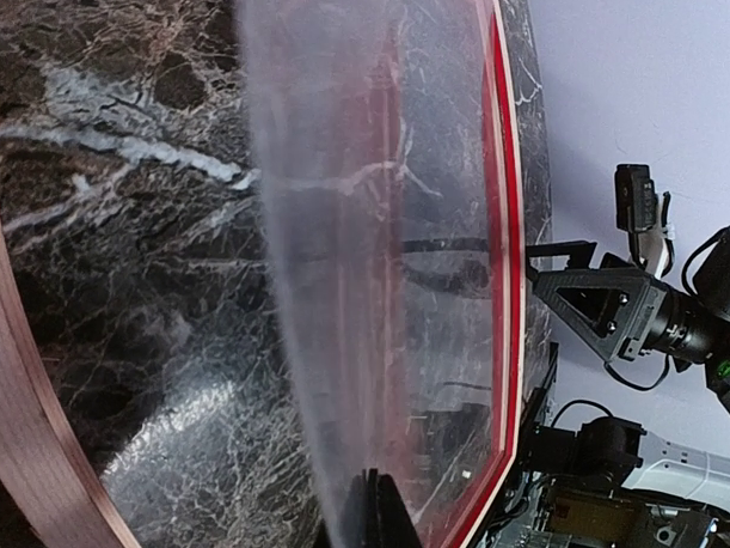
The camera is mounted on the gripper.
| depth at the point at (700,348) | 26.7 centimetres. |
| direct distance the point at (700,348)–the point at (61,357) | 41.1 centimetres. |
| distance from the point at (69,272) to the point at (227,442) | 7.2 centimetres. |
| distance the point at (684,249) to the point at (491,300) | 39.3 centimetres. |
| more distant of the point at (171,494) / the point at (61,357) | The point at (171,494). |
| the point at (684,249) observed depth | 46.5 centimetres. |
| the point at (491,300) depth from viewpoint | 31.4 centimetres. |
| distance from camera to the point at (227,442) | 11.9 centimetres. |
